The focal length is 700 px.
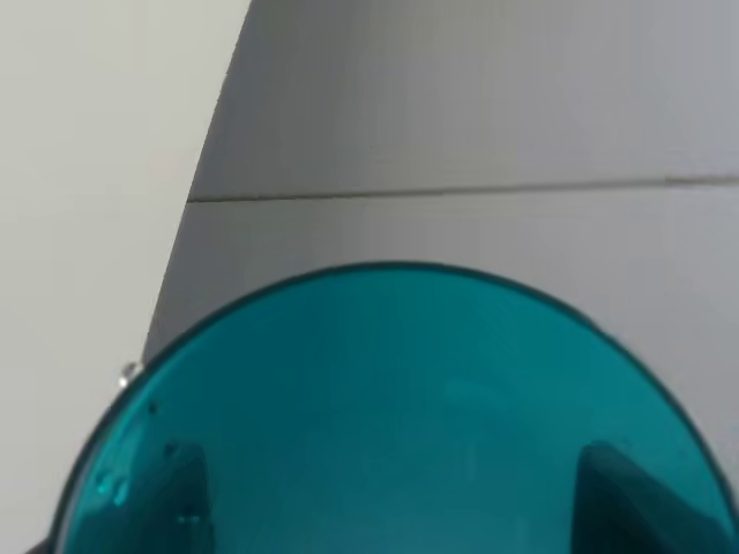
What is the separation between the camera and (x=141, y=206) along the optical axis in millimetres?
300

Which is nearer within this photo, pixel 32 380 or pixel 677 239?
pixel 32 380

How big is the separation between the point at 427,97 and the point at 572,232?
0.126 metres

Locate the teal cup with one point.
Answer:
(393, 416)

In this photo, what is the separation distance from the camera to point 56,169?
0.260 m

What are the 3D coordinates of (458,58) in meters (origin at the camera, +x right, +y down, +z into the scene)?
(0.054, -0.135, 0.435)

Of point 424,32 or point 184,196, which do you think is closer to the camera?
point 184,196

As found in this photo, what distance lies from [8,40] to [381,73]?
25.0 cm

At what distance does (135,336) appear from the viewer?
0.298 meters

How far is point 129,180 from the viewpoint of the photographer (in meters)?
0.293

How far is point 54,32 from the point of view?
0.258 metres

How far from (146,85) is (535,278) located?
21.2 cm

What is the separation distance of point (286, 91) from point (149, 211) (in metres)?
0.191

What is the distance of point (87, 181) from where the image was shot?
273 millimetres

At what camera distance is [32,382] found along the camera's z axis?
0.257m

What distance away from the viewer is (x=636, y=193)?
373mm

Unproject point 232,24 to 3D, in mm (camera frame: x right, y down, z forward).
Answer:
(-70, -127, 355)
